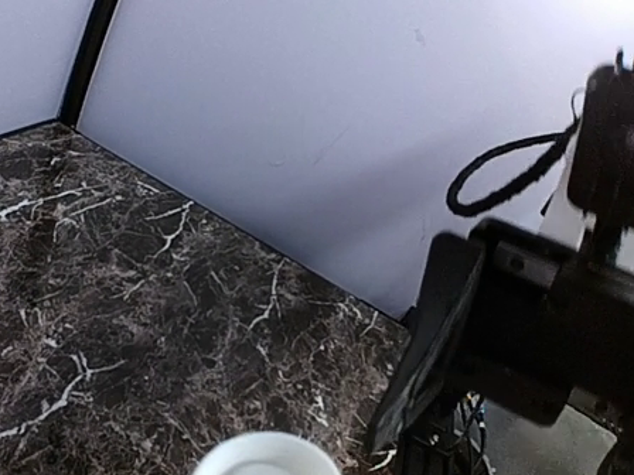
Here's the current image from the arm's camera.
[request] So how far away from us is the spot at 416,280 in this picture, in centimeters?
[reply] 82 cm
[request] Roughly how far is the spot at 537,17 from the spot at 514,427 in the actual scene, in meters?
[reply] 0.61 m
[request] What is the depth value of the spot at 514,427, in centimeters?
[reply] 68 cm
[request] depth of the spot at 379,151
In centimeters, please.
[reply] 75 cm
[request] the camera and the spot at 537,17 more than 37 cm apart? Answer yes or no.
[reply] yes
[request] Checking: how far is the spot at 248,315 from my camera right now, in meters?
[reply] 0.60 m
